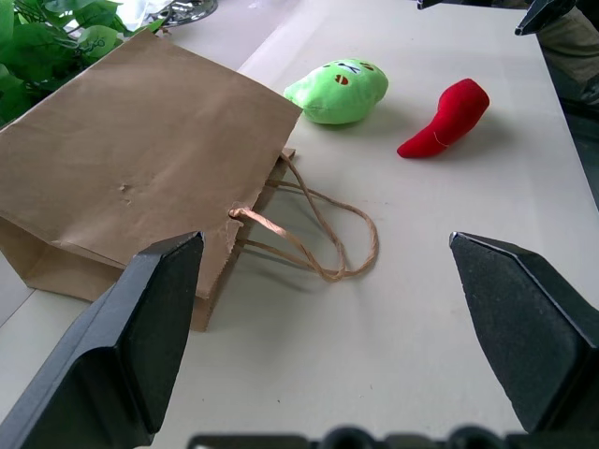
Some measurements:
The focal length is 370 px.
how far is the spot at x=113, y=297 from the bag located at x=140, y=178 in real life
(Unit: inches) Answer: 6.8
Which has the larger distance to the camera, the bag located at x=140, y=178 or the spot at x=113, y=297? Answer: bag located at x=140, y=178
Can you see whether the spot at x=128, y=43 or the spot at x=227, y=398 is farther from the camera? Answer: spot at x=128, y=43
